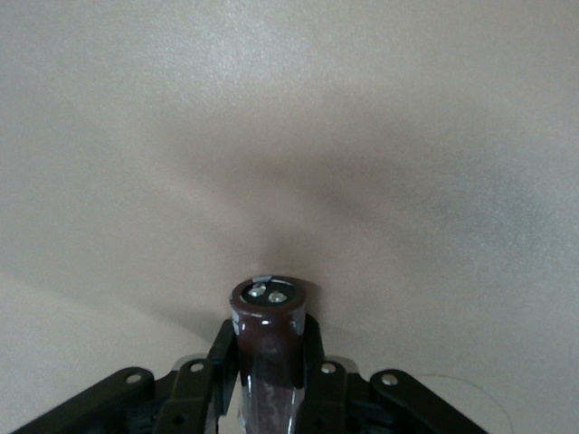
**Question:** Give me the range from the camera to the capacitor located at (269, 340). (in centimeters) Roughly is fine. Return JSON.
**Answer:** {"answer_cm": 13}

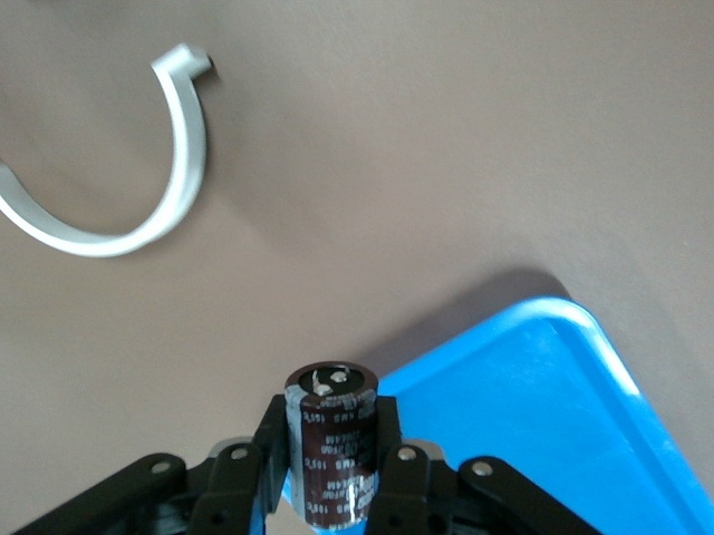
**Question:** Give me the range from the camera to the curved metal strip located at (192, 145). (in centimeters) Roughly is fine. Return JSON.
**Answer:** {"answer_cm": 27}

